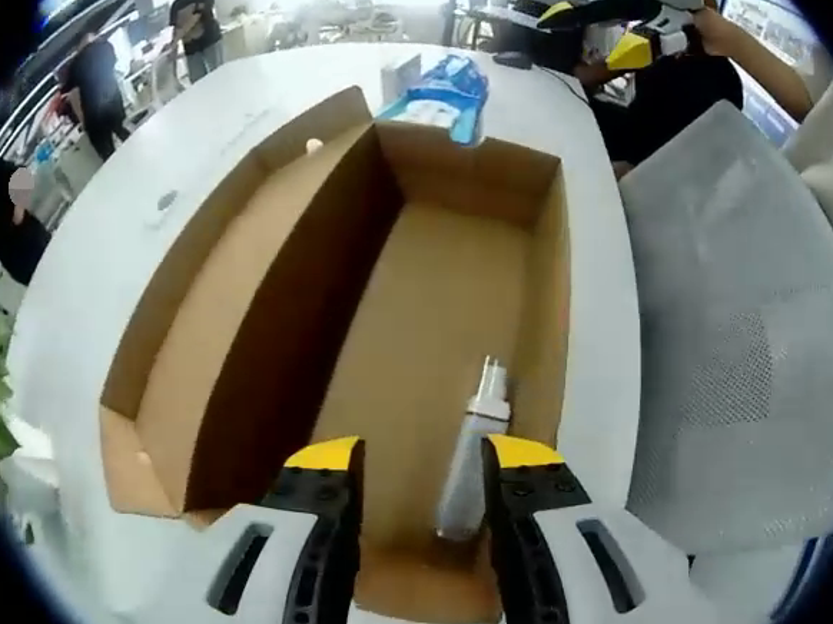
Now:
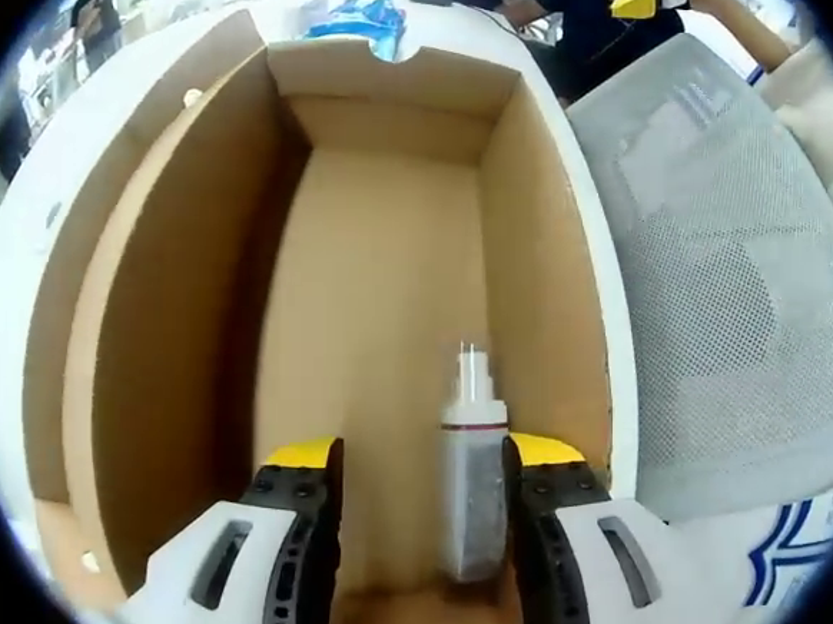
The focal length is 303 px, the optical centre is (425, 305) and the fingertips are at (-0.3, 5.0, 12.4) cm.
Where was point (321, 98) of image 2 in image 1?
[413, 164]
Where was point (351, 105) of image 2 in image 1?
[435, 172]
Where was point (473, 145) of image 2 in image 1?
[525, 213]
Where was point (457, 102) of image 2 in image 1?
[513, 180]
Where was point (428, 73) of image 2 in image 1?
[491, 157]
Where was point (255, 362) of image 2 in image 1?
[335, 358]
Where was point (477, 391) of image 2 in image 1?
[493, 392]
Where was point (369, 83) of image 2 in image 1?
[449, 160]
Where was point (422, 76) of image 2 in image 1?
[487, 159]
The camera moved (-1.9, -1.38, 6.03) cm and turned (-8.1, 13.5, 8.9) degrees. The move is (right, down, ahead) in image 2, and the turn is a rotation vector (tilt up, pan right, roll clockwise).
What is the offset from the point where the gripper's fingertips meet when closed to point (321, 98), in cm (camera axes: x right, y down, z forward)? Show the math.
Match in image 1: (413, 164)
Lens distortion: too large to triangulate
Depth by eye ~ 14.6 cm
Right of the camera ~ -6.4 cm
Down from the camera ~ -12.8 cm
Offset = (right, down, depth) - fingertips = (-6.4, -12.8, 14.6) - (-0.3, 5.0, 12.4) = (-6.1, -17.8, 2.2) cm
Between the fingers? no
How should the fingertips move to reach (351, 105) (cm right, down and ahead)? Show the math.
Match in image 1: (435, 172)
Lens distortion: too large to triangulate
Depth by eye ~ 15.4 cm
Right of the camera ~ -4.6 cm
Down from the camera ~ -12.4 cm
Offset = (right, down, depth) - fingertips = (-4.6, -12.4, 15.4) - (-0.3, 5.0, 12.4) = (-4.3, -17.4, 3.0) cm
Between the fingers? no
